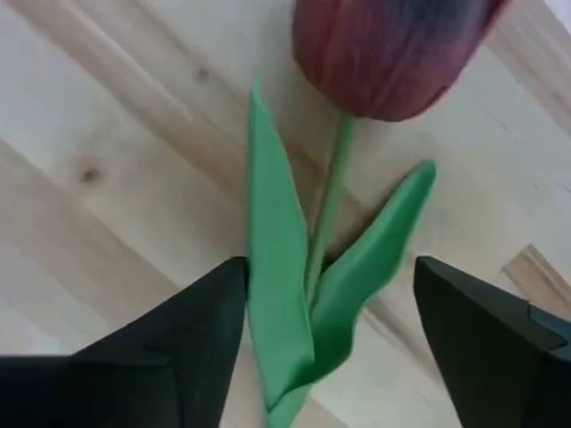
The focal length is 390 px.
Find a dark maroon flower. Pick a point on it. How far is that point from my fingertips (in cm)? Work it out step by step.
Where the fingertips would meet: at (341, 275), depth ≈ 10.9 cm
Dark maroon flower: at (383, 48), depth ≈ 7.6 cm
Ahead = object depth - fingertip depth = 7.6 - 10.9 = -3.3 cm
Right of the fingertips ≈ 0.5 cm
Down from the fingertips ≈ -5.0 cm
Total distance = √(ahead² + right² + down²) = √((-3.3)² + 0.5² + (-5.0)²) = 6.0 cm
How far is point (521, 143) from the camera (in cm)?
11.2
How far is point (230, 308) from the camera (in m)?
0.084
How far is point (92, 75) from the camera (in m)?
0.108
